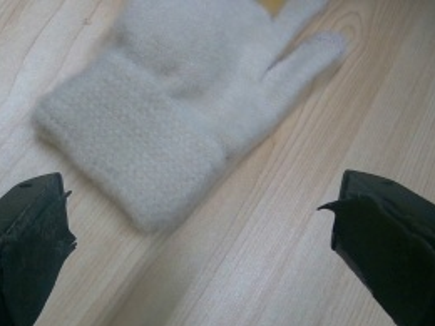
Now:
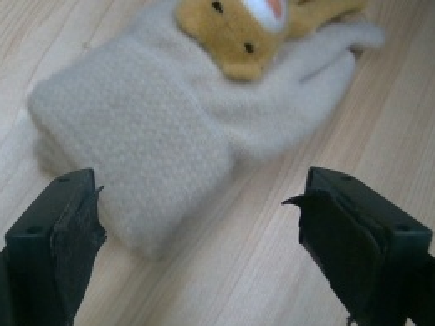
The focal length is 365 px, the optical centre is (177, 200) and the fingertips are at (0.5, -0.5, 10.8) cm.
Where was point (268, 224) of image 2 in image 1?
[257, 206]
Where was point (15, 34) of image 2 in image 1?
[17, 4]
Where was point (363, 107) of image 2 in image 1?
[353, 101]
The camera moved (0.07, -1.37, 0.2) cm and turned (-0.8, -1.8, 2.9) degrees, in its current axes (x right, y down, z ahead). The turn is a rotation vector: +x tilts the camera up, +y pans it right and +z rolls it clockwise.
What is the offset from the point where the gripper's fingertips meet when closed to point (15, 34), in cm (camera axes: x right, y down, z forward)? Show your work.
Match in image 1: (17, 4)
Lens distortion: small
Without the rotation = (17, 4) rotated by (0.8, 1.8, -2.9) degrees = (20, 8)
Disparity in y = 8 − 34 = -26 px
Pixels from centre = 8 − 200 = -192 px
Depth = (focal length × move down − pixels from centre × move ahead) / disparity = (365 × (-1.37) − (-192) × 0.2) / (-26) = (-500.05 − (-38.4)) / (-26) = -461.65 / (-26) = 17.8 cm
Right of the camera = (x − centre x) × depth / focal length = (15 − 177) × 17.8 / 365 = -7.9 cm
Down from the camera = (y − centre y) × depth / focal length = (34 − 200) × 17.8 / 365 = -8.1 cm
From the fingertips = (right, down, depth) − fingertips = (-7.9, -8.1, 17.8) − (0.5, -0.5, 10.8) = (-8.4, -7.6, 7.0) cm
Between the fingers? no
